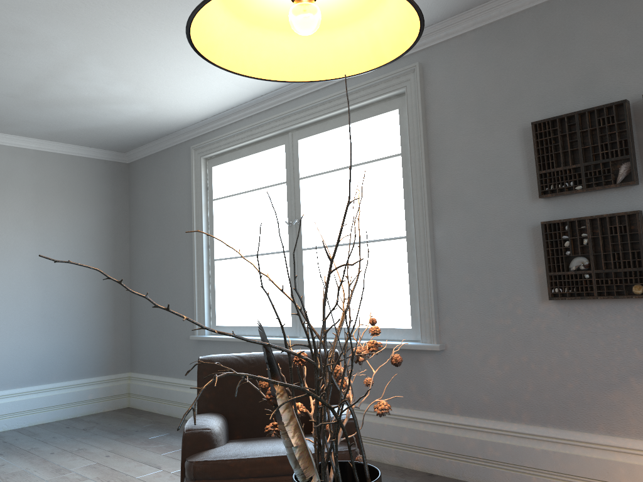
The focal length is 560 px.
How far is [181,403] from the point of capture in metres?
5.24

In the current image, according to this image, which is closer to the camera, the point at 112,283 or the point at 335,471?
the point at 335,471

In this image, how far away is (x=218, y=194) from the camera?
5333mm

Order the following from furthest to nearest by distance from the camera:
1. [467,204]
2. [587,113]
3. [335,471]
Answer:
1. [467,204]
2. [587,113]
3. [335,471]

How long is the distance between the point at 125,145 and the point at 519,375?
4514 mm

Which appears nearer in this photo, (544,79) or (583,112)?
(583,112)

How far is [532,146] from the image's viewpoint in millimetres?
3067

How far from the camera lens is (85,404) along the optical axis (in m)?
5.59

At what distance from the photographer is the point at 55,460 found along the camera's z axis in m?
4.01

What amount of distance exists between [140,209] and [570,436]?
470cm

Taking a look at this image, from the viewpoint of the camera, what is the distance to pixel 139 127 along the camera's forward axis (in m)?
5.24

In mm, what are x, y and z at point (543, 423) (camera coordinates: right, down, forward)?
(1182, 994, 2966)

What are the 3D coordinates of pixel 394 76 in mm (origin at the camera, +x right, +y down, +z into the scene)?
(486, -1071, 3700)

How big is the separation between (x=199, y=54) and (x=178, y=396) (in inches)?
181

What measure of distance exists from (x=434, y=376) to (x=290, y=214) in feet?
5.65

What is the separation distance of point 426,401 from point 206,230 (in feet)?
8.75

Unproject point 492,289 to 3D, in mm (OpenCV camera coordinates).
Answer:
(982, 296, 3194)

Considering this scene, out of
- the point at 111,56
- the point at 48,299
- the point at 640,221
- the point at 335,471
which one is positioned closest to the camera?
the point at 335,471

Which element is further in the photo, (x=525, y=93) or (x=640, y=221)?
(x=525, y=93)

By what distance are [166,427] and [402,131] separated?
129 inches

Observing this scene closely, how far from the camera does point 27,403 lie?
519 centimetres

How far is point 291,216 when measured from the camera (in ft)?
14.5

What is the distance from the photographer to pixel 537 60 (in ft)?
10.1
